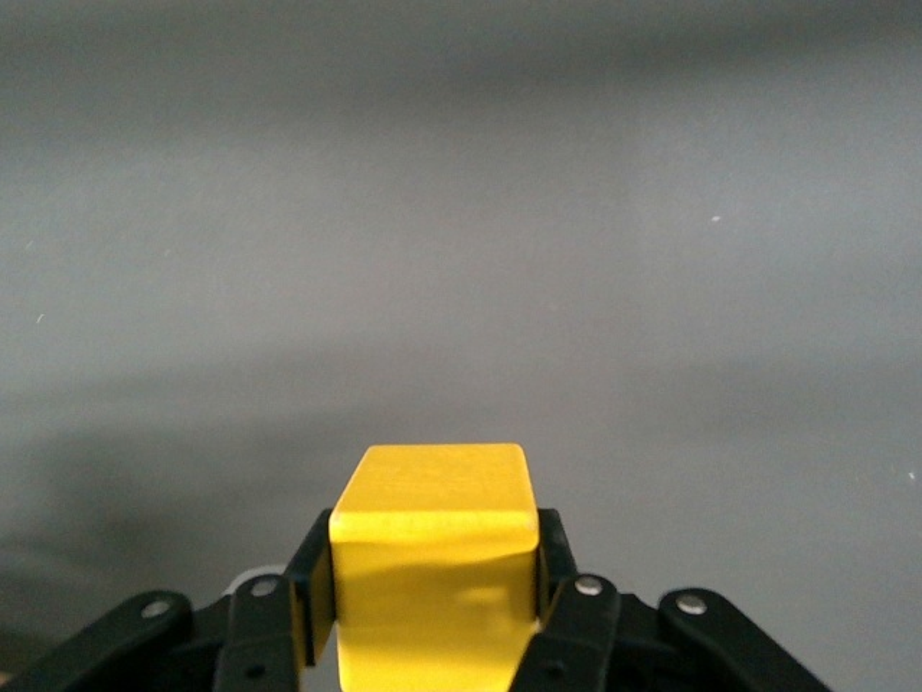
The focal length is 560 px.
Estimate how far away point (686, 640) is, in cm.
9.9
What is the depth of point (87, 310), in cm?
42.3
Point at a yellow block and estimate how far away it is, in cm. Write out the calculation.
Location: (434, 522)
Opposite edges: (334, 568), (535, 568)
Size in pixels = 535 - 334 = 201 px
True size ~ 4.6 cm
Distance = focal length * true size / size in pixels = 560 * 4.6 / 201 = 12.8 cm
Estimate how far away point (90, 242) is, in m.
0.411
